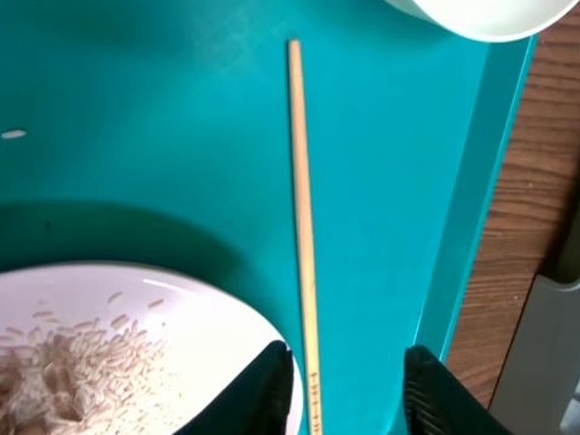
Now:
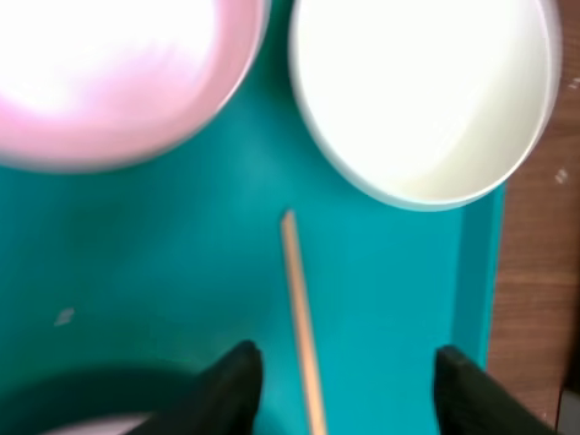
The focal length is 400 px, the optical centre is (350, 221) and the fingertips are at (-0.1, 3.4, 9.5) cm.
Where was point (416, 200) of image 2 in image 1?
[457, 26]
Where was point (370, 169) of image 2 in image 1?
out of view
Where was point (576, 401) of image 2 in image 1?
[548, 285]
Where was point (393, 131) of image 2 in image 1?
out of view
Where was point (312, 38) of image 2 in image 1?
out of view
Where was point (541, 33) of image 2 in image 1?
out of view
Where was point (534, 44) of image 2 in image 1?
out of view
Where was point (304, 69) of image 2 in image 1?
out of view
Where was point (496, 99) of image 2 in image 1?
out of view
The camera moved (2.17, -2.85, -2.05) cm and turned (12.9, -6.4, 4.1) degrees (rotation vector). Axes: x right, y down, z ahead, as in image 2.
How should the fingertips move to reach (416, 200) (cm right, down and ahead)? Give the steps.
Same point in image 1: (457, 26)
Lens distortion: small
Without the rotation = (457, 26) rotated by (-12.9, 6.4, -4.1) degrees = (485, 115)
Disparity in y = 115 − 200 = -85 px
Pixels from centre = 115 − 221 = -106 px
Depth = (focal length × move down − pixels from centre × move ahead) ÷ disparity = (400 × (-2.85) − (-106) × (-2.05)) ÷ (-85) = (-1140 − 217.3) ÷ (-85) = -1357.3 ÷ (-85) = 16.0 cm
Right of the camera = (x − centre x) × depth ÷ focal length = (416 − 350) × 16.0 ÷ 400 = 2.6 cm
Down from the camera = (y − centre y) × depth ÷ focal length = (200 − 221) × 16.0 ÷ 400 = -0.8 cm
Offset = (right, down, depth) − fingertips = (2.6, -0.8, 16.0) − (-0.1, 3.4, 9.5) = (2.7, -4.2, 6.5) cm
Between the fingers? no
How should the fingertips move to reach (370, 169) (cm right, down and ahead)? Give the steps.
Same point in image 1: out of view, so can't triangulate
Depth ≈ 15.2 cm
Right of the camera = (x − centre x) × depth ÷ focal length = (370 − 350) × 15.2 ÷ 400 = 0.8 cm
Down from the camera = (y − centre y) × depth ÷ focal length = (169 − 221) × 15.2 ÷ 400 = -2.0 cm
Offset = (right, down, depth) − fingertips = (0.8, -2.0, 15.2) − (-0.1, 3.4, 9.5) = (0.9, -5.4, 5.7) cm
Between the fingers? no
